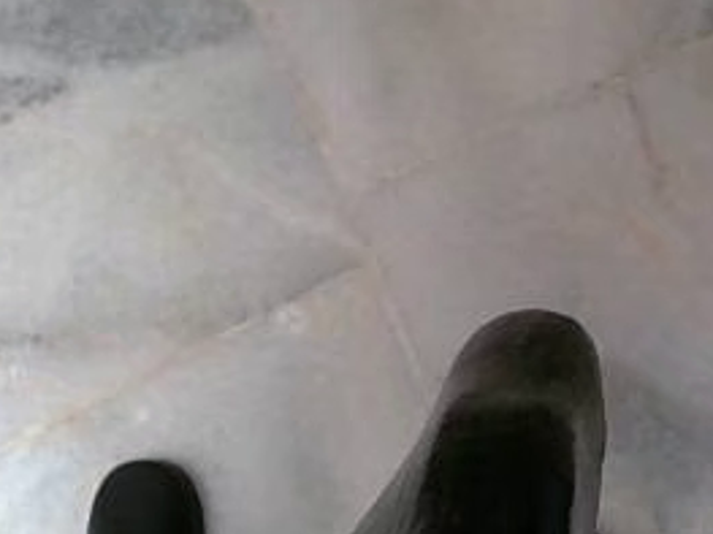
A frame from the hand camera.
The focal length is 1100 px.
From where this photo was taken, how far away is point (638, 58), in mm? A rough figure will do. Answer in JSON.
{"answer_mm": 692}
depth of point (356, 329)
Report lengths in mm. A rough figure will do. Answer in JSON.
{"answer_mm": 702}
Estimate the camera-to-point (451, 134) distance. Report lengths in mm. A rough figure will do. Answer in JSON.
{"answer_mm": 714}
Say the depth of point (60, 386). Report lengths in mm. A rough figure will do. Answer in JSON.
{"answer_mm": 747}
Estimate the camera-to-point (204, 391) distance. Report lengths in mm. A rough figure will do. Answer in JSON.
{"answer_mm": 720}
